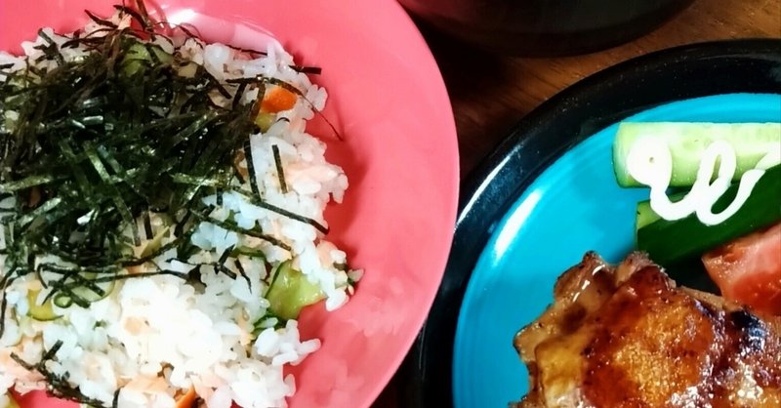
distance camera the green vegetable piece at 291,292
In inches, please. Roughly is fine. 16 inches
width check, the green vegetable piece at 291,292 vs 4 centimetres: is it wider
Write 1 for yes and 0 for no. 0
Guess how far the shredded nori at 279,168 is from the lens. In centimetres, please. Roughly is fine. 39 centimetres
